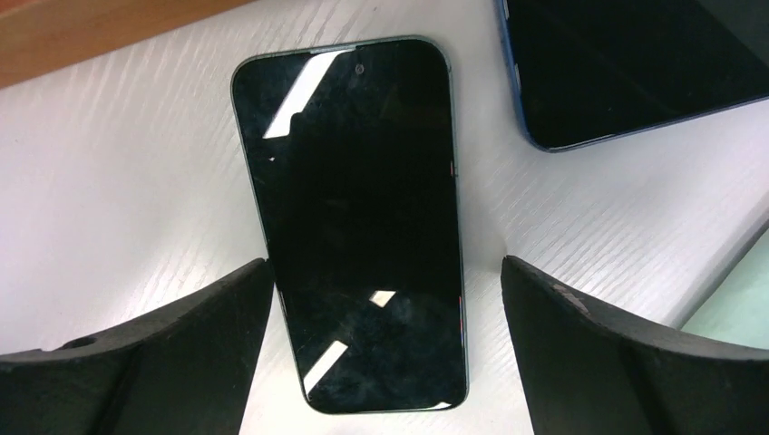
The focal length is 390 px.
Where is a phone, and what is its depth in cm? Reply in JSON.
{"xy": [343, 108], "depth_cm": 13.0}
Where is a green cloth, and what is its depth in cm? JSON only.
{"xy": [730, 321], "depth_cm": 14.2}
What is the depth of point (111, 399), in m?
0.063
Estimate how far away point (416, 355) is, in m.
0.160
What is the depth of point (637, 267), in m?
0.149
